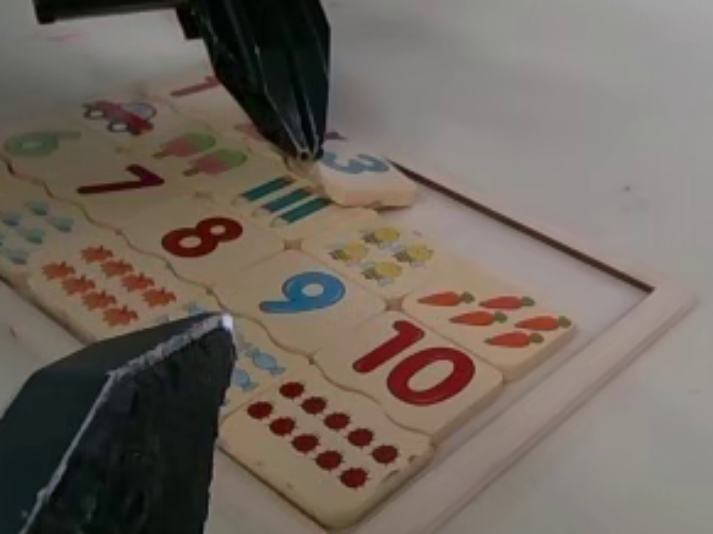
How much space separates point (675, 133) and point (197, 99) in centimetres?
16.4

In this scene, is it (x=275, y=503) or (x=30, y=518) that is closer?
(x=30, y=518)

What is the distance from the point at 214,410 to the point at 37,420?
2.9cm

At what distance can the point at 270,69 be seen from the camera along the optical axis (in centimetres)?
28.2

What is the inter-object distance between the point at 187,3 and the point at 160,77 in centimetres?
4.0

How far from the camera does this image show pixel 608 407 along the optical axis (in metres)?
0.21

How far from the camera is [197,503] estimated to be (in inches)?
3.64

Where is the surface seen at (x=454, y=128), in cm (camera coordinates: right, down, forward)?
(3.4, -4.7, 32.5)

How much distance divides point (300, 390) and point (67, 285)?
69mm

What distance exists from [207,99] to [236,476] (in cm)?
16.9

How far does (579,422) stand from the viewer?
20.5 cm

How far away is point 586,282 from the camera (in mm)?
249

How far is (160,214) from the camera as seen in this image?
26.6cm

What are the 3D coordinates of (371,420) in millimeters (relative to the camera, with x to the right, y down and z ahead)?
(3, 32, 198)

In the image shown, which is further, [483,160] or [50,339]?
[483,160]

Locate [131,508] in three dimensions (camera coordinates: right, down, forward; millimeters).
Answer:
(-17, 19, 76)

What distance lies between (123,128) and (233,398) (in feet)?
0.44

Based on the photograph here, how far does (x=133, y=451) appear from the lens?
0.253 ft

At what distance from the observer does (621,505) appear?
0.607ft

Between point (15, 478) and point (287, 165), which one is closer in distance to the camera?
point (15, 478)

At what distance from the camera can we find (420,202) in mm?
280

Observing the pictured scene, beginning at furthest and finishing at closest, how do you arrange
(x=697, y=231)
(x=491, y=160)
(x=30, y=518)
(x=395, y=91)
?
(x=395, y=91) > (x=491, y=160) > (x=697, y=231) > (x=30, y=518)

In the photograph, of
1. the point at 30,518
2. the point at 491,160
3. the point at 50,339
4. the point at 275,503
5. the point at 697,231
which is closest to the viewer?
the point at 30,518
